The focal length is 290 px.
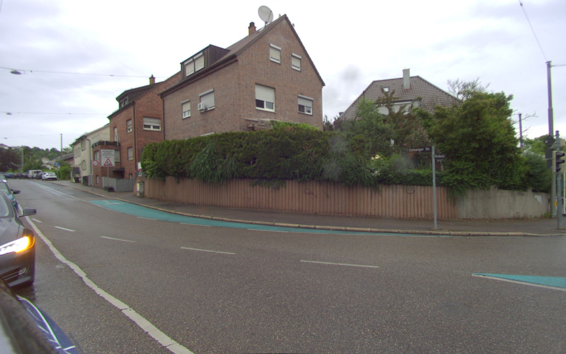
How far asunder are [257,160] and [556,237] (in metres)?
11.9

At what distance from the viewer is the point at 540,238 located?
9447 mm

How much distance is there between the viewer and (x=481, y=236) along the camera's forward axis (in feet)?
31.6

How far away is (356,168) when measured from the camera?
545 inches

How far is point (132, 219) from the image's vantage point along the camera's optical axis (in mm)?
12388

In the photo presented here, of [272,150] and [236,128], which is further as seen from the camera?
[236,128]

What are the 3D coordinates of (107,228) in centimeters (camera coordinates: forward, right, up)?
(963, -560, -168)

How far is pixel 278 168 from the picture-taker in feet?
47.8

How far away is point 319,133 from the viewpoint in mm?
14255

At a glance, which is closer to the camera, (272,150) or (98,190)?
(272,150)

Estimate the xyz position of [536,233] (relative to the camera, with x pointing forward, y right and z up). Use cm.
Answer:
(1043, 913, -198)

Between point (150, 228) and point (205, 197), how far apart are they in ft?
21.8

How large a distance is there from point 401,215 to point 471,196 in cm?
365

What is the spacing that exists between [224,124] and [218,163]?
174 inches

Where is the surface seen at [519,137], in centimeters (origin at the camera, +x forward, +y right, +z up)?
(1400, 1146, 179)

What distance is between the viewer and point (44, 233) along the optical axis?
8795mm

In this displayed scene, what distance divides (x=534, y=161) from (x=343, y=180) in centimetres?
1037

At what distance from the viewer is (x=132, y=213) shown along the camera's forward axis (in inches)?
570

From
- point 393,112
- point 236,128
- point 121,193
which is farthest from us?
point 121,193

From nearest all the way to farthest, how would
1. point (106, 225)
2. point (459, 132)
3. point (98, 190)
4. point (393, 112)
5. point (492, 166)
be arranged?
1. point (106, 225)
2. point (459, 132)
3. point (492, 166)
4. point (393, 112)
5. point (98, 190)

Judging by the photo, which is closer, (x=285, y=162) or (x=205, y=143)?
(x=285, y=162)

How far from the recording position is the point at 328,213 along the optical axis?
14392 millimetres

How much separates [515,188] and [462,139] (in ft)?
15.3
